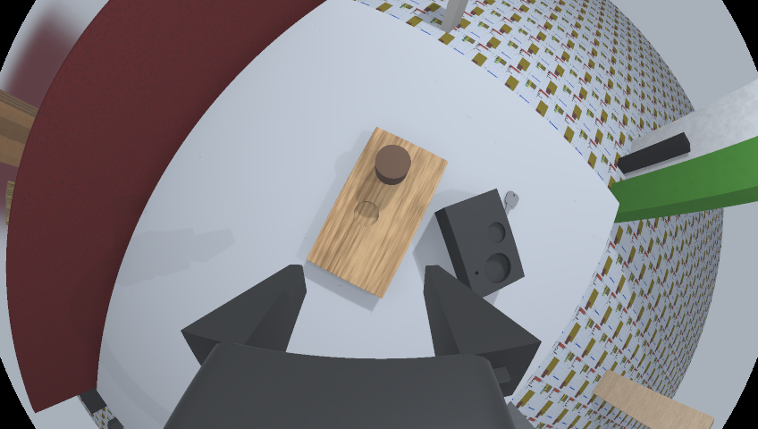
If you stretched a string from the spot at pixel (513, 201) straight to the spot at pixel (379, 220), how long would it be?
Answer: About 19.8 cm.
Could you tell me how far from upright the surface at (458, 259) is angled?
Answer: About 1 degree.
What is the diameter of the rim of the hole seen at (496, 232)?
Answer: About 2.6 cm.
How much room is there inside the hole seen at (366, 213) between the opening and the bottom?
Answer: About 0.5 cm.
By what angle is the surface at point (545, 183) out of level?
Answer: About 0 degrees.
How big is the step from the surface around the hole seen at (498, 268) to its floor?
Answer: About 0.9 cm.
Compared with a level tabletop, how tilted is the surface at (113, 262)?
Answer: About 90 degrees.
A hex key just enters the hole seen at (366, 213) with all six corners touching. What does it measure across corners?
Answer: About 3.1 cm.
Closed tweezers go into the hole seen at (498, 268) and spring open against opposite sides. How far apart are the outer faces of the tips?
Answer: About 3.7 cm.
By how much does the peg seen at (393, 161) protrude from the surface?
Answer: About 3.3 cm.
